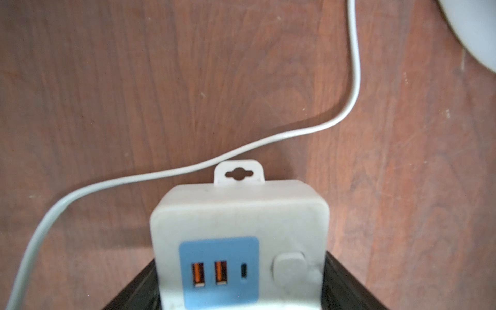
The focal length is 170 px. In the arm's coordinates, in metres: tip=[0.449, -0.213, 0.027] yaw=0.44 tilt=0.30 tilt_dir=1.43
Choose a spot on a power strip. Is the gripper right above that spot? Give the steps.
Power strip: pixel (240, 235)
Going straight down, the gripper lands at: (245, 254)
Error right in the picture ~ -0.006 m
Error up in the picture ~ 0.026 m
Picture right, in the arm's axes = (cos(yaw), sin(yaw)) = (cos(0.44), sin(0.44)) = (0.905, 0.426)
Picture up, in the arm's axes = (-sin(yaw), cos(yaw)) = (-0.426, 0.905)
Move = error right * picture right + error up * picture up = -0.006 * (0.905, 0.426) + 0.026 * (-0.426, 0.905) = (-0.017, 0.021) m
Target = tip + move = (0.449, -0.213) + (-0.017, 0.021) = (0.432, -0.192) m
Distance to move = sqrt((-0.017)**2 + 0.021**2) = 0.027 m
Lined up (within 0.02 m)? 0.027 >= 0.02, so no
